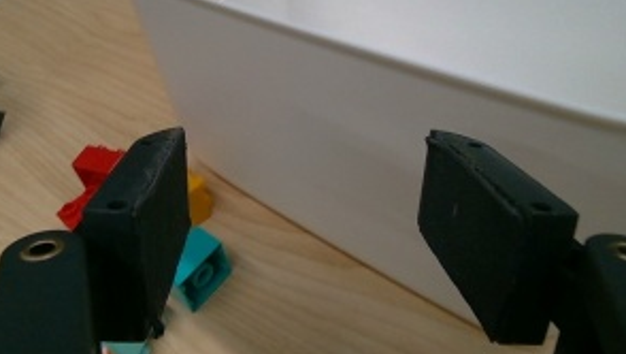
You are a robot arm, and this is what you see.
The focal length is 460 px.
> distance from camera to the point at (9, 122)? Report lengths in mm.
About 364 mm
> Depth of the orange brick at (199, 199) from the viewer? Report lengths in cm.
About 27.3 cm
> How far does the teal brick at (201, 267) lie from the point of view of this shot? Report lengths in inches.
About 9.4 in
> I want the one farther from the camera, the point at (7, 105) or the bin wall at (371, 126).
The point at (7, 105)
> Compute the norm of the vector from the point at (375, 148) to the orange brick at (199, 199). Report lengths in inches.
About 5.4 in
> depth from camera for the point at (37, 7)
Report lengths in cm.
About 49.6 cm
